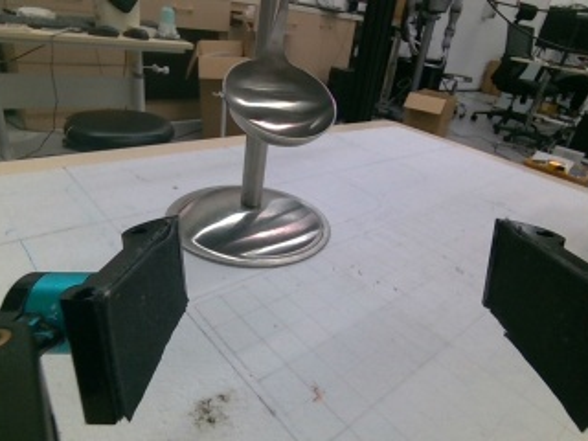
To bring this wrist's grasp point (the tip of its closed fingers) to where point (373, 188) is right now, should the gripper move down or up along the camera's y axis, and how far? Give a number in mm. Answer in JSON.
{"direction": "up", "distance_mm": 46}

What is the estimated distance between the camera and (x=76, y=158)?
0.45 m

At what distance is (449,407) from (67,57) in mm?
2504

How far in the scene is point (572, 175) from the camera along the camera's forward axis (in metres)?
2.58

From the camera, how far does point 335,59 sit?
11.189 ft

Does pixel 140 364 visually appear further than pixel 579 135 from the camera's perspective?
No

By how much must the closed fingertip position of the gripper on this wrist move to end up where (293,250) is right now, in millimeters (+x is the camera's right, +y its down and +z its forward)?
(-11, 17, 214)

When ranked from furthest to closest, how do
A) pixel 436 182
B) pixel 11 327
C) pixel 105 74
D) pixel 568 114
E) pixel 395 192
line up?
pixel 568 114, pixel 105 74, pixel 436 182, pixel 395 192, pixel 11 327

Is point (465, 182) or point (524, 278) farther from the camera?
point (465, 182)

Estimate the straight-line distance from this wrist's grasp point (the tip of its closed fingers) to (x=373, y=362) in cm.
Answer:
15.2

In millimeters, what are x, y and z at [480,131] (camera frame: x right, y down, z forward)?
(1745, -833, 3708)

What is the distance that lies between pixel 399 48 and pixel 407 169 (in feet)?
11.47

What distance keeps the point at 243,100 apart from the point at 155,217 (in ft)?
0.47

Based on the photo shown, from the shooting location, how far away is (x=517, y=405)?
0.22 metres

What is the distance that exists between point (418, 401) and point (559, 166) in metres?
2.98

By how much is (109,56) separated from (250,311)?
93.49 inches

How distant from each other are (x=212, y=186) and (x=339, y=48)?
3316 mm

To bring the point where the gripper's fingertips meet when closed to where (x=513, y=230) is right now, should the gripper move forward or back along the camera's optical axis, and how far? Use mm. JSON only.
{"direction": "back", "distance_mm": 23}

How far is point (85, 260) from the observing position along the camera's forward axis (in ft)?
0.95

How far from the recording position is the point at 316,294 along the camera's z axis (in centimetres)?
28.7

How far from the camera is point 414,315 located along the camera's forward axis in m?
0.28

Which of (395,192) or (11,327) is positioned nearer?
(11,327)

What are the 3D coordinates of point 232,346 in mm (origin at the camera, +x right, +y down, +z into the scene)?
(-36, 74, 235)

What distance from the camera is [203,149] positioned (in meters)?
0.53

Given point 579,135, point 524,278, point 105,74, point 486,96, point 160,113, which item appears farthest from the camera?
point 486,96

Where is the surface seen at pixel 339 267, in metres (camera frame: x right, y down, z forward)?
(0.036, 0.038, 0.323)

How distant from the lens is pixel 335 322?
0.870ft
